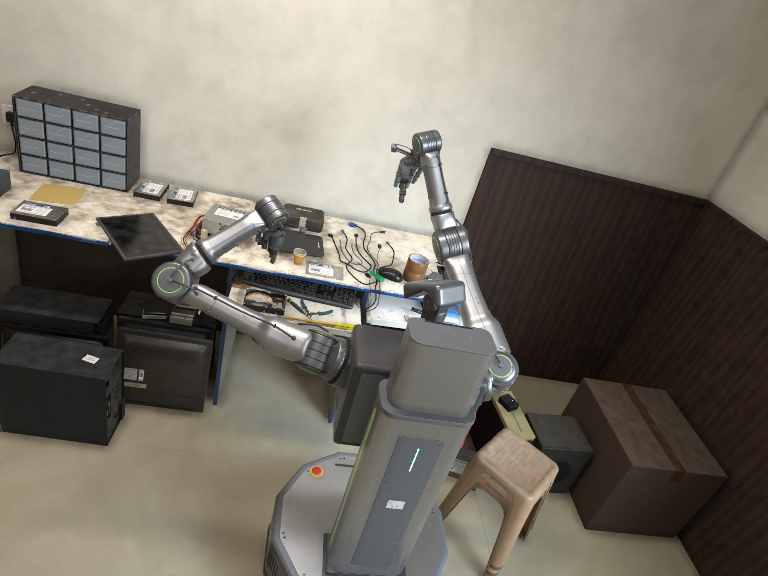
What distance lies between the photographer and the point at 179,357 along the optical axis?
2.164 m

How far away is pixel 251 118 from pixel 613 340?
7.330 feet

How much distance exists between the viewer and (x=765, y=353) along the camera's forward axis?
2.112m

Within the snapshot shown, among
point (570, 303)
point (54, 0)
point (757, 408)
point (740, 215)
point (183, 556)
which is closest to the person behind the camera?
point (183, 556)

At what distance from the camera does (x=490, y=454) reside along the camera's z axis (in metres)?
1.902

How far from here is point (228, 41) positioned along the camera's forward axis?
205.5 cm

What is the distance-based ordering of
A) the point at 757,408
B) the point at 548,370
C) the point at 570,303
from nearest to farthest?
the point at 757,408 → the point at 570,303 → the point at 548,370

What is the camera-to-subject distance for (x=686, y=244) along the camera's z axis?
2632 mm

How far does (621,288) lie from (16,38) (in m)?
2.904

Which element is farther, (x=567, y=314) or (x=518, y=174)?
(x=567, y=314)

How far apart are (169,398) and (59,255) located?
0.892 meters

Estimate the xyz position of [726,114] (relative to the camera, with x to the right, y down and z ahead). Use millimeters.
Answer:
(1509, -764, 2347)

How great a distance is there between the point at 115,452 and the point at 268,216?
1207 mm

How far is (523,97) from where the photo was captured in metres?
2.247

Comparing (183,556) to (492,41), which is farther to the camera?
(492,41)

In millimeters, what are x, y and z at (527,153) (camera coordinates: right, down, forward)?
(642, -601, 2382)

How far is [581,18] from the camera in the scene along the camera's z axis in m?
2.096

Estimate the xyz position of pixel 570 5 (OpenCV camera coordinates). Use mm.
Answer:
(724, -1097, 2068)

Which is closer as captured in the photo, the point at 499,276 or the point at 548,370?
the point at 499,276

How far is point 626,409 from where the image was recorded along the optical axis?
2351 mm

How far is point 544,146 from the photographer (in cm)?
236.9

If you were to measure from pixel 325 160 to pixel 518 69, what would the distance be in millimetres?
888

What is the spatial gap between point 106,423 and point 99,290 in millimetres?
852
